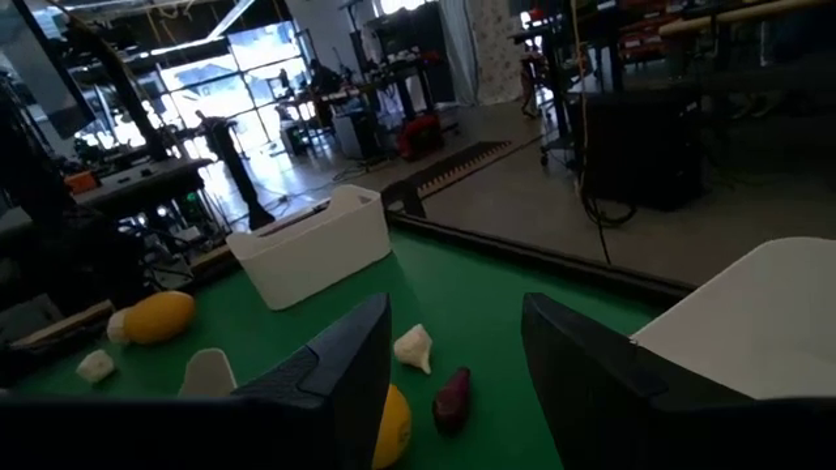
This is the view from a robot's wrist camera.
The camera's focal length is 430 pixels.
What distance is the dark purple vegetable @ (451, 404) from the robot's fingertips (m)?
0.202 meters

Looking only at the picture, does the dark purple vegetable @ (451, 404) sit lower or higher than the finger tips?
lower

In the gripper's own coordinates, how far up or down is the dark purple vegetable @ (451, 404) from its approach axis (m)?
down by 0.151 meters

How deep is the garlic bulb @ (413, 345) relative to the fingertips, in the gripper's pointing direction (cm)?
19.9 centimeters

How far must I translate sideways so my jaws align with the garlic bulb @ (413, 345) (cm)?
left by 1.8 centimeters

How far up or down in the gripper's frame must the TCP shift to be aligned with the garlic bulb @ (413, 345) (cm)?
down by 15.0 centimeters

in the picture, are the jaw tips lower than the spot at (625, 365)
no

